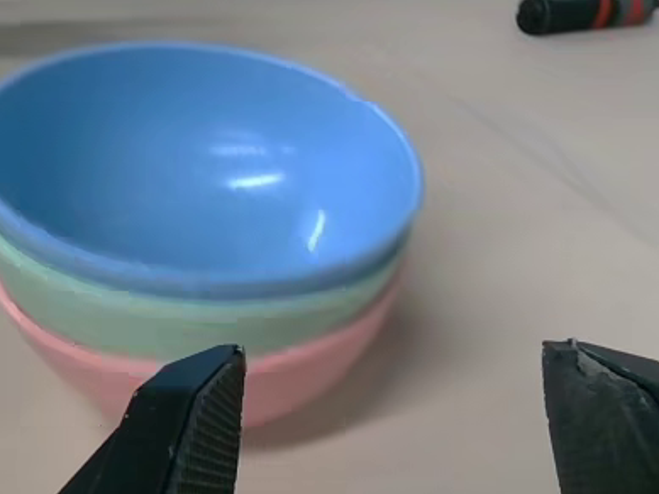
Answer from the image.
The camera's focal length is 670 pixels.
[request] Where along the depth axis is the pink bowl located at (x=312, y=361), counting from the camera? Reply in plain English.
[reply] The pink bowl located at (x=312, y=361) has a depth from the camera of 18.3 centimetres.
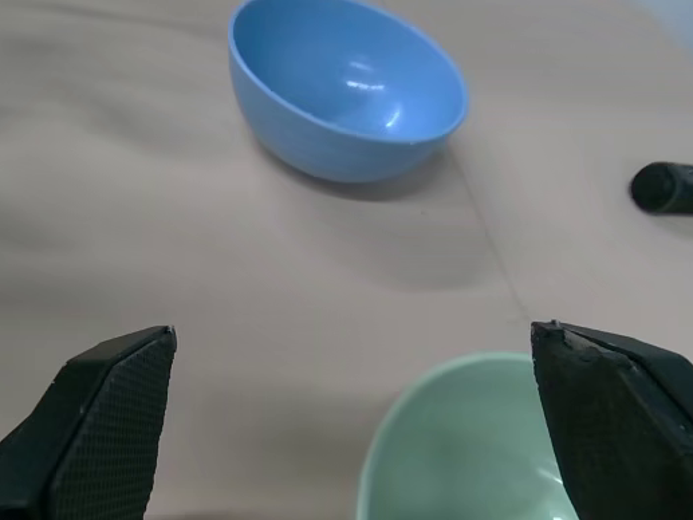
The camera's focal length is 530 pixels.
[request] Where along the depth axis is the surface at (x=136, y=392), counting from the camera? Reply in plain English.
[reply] The surface at (x=136, y=392) has a depth from the camera of 7.8 centimetres.
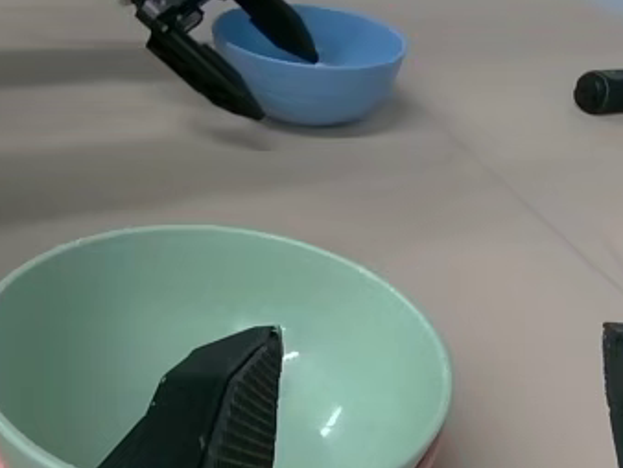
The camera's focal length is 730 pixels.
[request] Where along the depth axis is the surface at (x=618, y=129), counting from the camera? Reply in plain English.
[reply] The surface at (x=618, y=129) has a depth from the camera of 56.3 centimetres.
